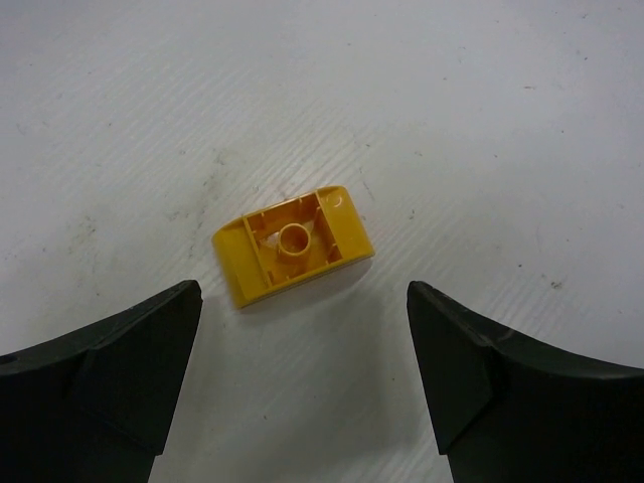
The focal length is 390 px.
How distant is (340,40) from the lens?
20.5cm

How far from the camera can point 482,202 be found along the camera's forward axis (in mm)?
189

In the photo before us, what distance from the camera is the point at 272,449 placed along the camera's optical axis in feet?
0.51

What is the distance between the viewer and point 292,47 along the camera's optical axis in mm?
202

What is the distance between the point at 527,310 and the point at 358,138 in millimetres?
112

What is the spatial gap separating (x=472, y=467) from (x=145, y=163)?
0.566 ft

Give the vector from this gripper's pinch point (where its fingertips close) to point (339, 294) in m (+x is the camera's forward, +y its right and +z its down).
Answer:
(0.023, 0.013, 0.004)

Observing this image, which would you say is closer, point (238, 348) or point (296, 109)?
point (238, 348)

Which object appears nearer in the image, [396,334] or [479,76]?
[396,334]

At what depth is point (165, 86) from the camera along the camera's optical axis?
0.19 metres

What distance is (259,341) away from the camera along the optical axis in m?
0.17

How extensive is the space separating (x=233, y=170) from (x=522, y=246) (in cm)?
14.0

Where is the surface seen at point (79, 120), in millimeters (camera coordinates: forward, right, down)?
(183, -115, -60)

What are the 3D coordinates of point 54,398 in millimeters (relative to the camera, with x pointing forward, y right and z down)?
(68, -47, 27)

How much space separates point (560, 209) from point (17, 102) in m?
0.27

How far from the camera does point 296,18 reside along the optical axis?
0.21 metres

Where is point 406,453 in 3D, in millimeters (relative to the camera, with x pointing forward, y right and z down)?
(159, 33, 84)

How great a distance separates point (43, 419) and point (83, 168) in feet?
0.47

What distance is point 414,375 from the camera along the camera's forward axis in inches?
6.56

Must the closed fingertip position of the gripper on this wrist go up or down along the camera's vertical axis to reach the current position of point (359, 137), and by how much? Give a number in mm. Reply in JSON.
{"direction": "up", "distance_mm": 70}

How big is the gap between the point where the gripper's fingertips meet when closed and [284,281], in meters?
0.01

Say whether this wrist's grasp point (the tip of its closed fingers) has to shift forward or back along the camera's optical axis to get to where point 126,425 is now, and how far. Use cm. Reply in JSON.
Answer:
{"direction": "back", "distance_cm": 5.6}

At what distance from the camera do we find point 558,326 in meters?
0.18

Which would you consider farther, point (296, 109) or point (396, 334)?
point (296, 109)
